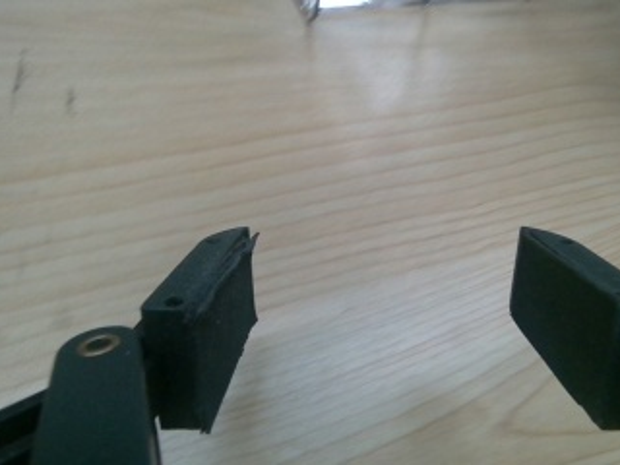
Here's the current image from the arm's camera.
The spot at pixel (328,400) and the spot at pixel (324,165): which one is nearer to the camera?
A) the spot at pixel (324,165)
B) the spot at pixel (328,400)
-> B)
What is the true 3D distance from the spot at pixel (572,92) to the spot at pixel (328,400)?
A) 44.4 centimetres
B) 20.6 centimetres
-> B)
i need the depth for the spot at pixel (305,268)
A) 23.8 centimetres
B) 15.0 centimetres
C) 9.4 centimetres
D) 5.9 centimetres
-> B)
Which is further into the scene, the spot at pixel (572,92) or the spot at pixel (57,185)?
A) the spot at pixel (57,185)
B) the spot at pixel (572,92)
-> B)
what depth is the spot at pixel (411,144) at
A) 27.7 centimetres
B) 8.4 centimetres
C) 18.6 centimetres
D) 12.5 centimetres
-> C)
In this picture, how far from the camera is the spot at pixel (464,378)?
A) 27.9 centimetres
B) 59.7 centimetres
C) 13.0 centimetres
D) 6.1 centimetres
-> C)
